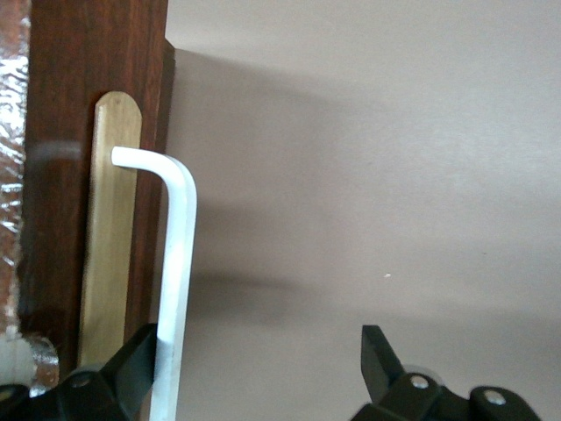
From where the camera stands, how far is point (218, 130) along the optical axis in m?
0.279

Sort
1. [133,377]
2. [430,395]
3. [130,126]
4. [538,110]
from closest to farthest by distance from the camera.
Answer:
[430,395] → [133,377] → [130,126] → [538,110]

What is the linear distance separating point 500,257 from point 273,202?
0.185 metres

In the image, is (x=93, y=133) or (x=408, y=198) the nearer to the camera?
(x=93, y=133)

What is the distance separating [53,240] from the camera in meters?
0.119

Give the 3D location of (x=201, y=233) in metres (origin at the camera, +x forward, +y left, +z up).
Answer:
(0.289, 0.070, -0.016)

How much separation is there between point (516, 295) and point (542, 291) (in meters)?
0.019

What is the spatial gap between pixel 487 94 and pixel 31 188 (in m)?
0.290

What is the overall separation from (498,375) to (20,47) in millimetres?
354

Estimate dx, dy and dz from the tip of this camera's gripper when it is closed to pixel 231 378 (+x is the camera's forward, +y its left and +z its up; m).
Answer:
(0.132, 0.035, -0.082)

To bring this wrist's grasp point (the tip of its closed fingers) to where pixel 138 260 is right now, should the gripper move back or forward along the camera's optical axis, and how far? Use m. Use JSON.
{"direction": "forward", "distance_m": 0.033}

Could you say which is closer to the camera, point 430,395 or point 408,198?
point 430,395

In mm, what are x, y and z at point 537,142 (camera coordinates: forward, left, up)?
(255, -193, 54)

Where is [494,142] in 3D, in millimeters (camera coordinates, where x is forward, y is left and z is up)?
(258, -162, 55)

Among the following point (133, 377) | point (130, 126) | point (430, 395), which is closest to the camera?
point (430, 395)

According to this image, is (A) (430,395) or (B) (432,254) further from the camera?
(B) (432,254)

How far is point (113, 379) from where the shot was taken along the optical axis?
112 millimetres

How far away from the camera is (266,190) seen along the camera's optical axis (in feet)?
0.917

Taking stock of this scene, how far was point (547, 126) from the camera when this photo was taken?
0.831 feet

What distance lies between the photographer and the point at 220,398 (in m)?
0.300

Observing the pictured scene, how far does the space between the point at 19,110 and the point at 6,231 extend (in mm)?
38

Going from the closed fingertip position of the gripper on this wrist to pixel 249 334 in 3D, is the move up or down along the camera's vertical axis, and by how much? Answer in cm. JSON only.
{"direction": "down", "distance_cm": 4.1}

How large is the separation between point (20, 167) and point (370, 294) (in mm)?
245

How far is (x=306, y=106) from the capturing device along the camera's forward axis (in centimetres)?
27.0

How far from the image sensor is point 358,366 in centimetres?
28.4

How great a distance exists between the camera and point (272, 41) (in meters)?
0.269

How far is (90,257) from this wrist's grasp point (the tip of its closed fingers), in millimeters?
86
